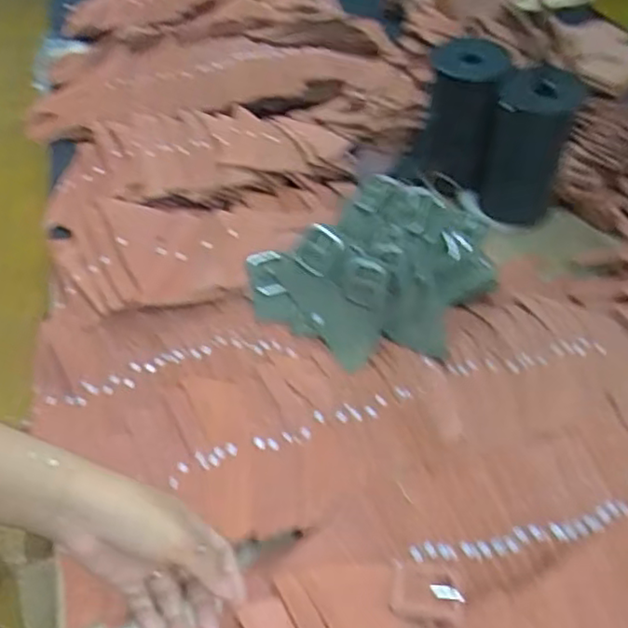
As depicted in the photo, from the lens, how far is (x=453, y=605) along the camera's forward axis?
475 mm

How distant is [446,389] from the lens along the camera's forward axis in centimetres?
64.2

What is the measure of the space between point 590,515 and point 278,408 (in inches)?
11.34

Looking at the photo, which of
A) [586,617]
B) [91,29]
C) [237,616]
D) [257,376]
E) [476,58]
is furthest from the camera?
[91,29]

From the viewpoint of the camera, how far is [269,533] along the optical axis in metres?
0.58

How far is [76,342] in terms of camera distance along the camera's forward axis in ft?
2.34

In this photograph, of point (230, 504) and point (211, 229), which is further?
point (211, 229)

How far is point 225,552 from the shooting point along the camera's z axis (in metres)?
0.47

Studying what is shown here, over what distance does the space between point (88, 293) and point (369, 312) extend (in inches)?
12.27

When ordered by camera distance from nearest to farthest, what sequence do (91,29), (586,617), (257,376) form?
1. (586,617)
2. (257,376)
3. (91,29)

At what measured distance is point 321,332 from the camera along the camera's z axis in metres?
0.70

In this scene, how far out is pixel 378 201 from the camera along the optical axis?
2.398 ft

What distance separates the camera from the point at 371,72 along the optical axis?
1000 millimetres

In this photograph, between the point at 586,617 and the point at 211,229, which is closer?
the point at 586,617

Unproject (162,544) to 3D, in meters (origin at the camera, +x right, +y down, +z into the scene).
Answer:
(-0.096, 0.146, 0.419)

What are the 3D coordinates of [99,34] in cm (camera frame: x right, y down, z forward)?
(-37.2, -48.3, 114.6)

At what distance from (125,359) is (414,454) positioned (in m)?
0.32

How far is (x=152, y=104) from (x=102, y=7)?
0.39 m

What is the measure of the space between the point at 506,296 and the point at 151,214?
1.369 ft

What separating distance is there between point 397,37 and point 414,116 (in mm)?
164

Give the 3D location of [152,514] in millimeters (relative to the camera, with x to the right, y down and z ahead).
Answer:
(-103, 128, 421)

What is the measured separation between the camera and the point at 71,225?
82.5cm

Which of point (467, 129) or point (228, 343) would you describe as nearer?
point (228, 343)
